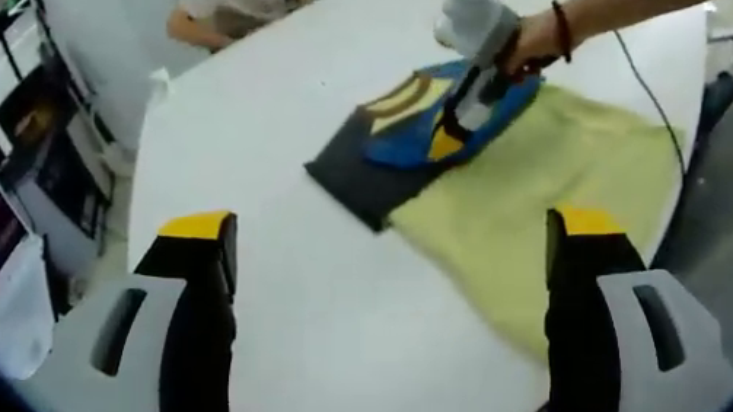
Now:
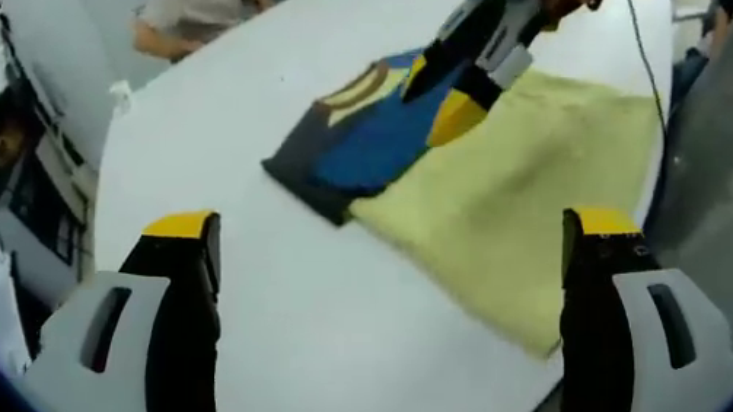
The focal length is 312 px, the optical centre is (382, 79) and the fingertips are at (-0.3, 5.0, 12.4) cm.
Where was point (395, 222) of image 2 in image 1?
[428, 231]
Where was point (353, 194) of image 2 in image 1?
[391, 202]
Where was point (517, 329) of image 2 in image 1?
[526, 337]
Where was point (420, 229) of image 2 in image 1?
[450, 239]
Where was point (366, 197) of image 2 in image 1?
[403, 205]
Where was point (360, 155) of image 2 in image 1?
[400, 164]
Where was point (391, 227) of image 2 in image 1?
[423, 236]
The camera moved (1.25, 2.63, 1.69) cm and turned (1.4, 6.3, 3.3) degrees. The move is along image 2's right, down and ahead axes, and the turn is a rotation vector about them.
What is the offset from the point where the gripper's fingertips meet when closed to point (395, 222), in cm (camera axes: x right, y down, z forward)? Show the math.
Same point in image 1: (428, 231)
Lens distortion: too large to triangulate
Depth by eye ≈ 26.9 cm
Right of the camera ≈ 1.3 cm
Down from the camera ≈ 13.3 cm
From the fingertips = (right, down, depth) - fingertips = (1.3, 13.3, 26.9) - (-0.3, 5.0, 12.4) = (1.6, 8.3, 14.5) cm
If I closed now, would that point be between the fingertips? no
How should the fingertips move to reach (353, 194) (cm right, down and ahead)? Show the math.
Same point in image 1: (391, 202)
Lens distortion: too large to triangulate
Depth by eye ≈ 30.7 cm
Right of the camera ≈ -3.0 cm
Down from the camera ≈ 11.9 cm
From the fingertips = (right, down, depth) - fingertips = (-3.0, 11.9, 30.7) - (-0.3, 5.0, 12.4) = (-2.7, 6.9, 18.3) cm
If I closed now, would that point be between the fingertips? no
